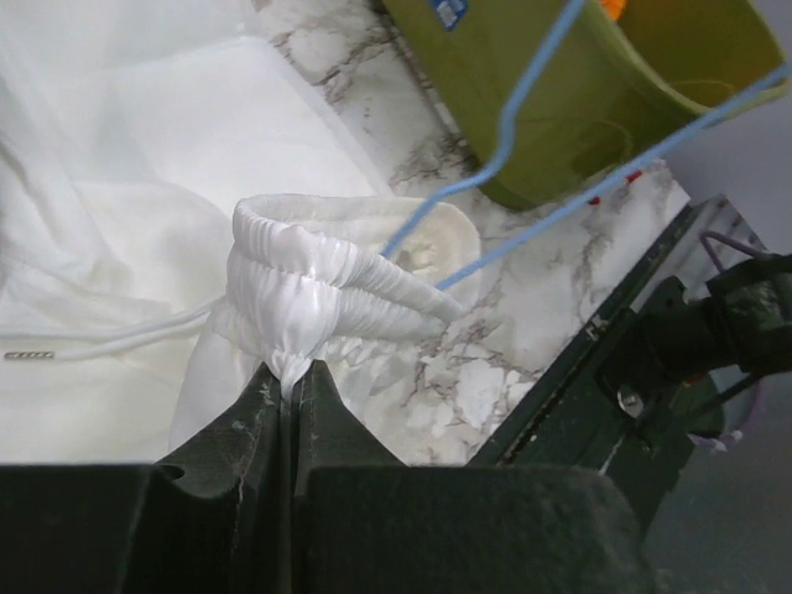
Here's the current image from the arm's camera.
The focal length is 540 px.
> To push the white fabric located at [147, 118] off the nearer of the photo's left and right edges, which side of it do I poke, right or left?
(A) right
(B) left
A
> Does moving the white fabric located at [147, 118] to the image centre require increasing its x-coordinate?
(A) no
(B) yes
B
